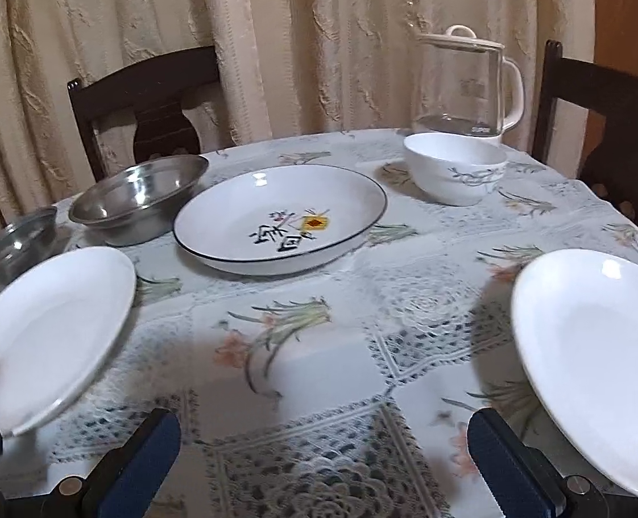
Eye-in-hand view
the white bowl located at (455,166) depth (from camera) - 30 cm.
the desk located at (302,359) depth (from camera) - 19 cm.
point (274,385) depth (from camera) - 18 cm.
